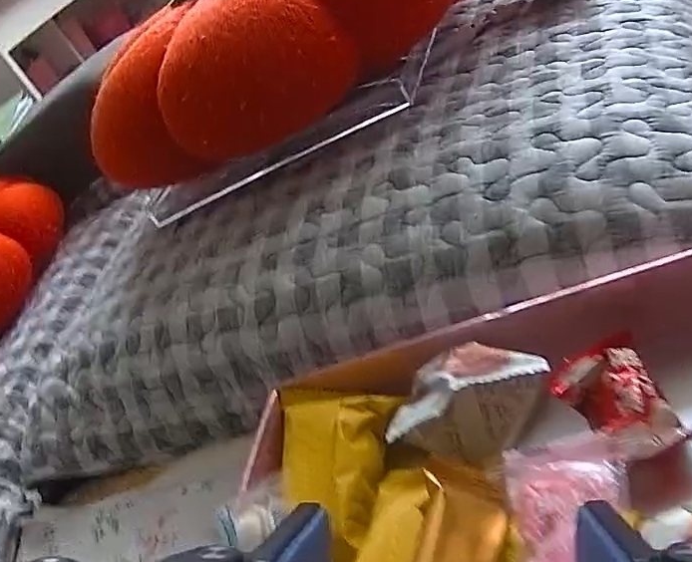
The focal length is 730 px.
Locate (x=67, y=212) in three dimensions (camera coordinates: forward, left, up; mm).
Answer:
(867, 344, 88)

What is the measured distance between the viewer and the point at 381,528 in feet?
0.940

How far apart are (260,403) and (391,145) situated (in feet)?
0.603

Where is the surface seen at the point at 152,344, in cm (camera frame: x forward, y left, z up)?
(49.7, 13.4, -4.1)

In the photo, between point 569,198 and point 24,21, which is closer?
point 569,198

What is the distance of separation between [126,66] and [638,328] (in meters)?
0.420

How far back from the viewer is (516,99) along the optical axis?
0.435 m

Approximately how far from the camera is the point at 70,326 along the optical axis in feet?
2.144

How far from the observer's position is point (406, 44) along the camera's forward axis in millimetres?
490

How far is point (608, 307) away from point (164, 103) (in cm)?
32.7

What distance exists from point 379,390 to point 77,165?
0.617 m

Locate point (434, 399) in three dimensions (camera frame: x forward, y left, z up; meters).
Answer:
(0.308, -0.037, -0.050)

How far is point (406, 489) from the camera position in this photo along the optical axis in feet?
0.989

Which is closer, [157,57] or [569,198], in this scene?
[569,198]

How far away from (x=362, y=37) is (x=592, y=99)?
15.7 cm

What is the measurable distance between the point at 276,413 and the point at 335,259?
94 mm

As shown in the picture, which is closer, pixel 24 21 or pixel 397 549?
pixel 397 549

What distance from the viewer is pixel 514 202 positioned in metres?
0.373

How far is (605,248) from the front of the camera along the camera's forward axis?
13.38 inches

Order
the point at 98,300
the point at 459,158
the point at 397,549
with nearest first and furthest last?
the point at 397,549
the point at 459,158
the point at 98,300

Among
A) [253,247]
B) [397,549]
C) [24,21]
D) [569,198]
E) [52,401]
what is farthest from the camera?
[24,21]

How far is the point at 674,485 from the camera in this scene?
0.269 m

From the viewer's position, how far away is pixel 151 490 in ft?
1.583
